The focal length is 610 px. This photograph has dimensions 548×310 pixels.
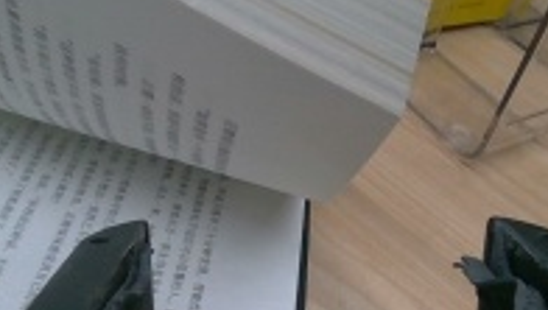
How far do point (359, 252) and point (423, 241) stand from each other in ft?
0.088

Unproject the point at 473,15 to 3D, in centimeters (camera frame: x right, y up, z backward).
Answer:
(11.0, 7.6, -34.5)

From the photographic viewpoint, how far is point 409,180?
252 millimetres

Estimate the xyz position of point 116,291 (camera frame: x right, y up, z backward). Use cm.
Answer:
(-2.1, -1.8, -7.8)

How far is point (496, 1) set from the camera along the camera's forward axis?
34.2 cm

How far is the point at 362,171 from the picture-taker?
0.827 feet

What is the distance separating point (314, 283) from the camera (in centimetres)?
20.6

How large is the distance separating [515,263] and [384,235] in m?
0.138

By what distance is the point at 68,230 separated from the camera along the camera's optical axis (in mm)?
182

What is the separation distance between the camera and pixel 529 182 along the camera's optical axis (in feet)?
0.858

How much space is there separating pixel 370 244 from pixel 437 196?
42 mm

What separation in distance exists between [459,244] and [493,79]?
122 mm

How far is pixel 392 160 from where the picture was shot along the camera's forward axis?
0.851 ft

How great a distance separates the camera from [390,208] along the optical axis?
238 mm

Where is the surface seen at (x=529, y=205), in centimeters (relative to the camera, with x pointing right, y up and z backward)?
(10.5, -2.1, -25.0)

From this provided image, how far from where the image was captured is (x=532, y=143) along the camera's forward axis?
28.3 centimetres
